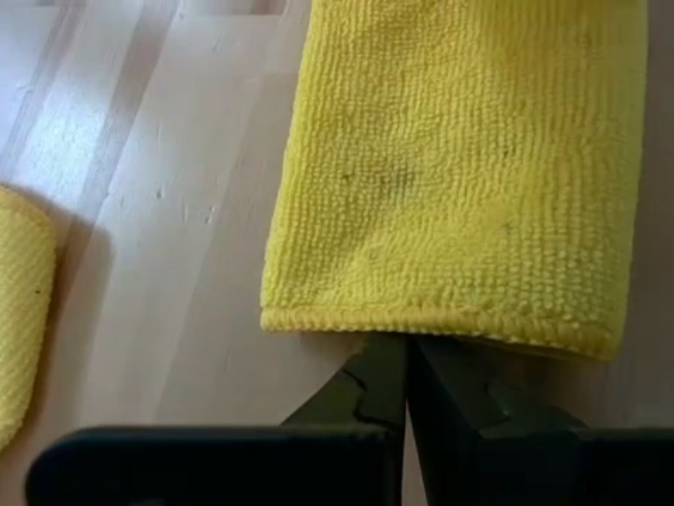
the point at (275, 259) distance to camera (centimetres): 11.1
measured depth of the point at (475, 66) (centimetres): 10.5
the point at (156, 333) depth (from camera) (centimetres): 13.0
d(the point at (475, 66), the point at (59, 253)) (centimetres): 13.5
range to the point at (421, 314) (centimetres): 9.1
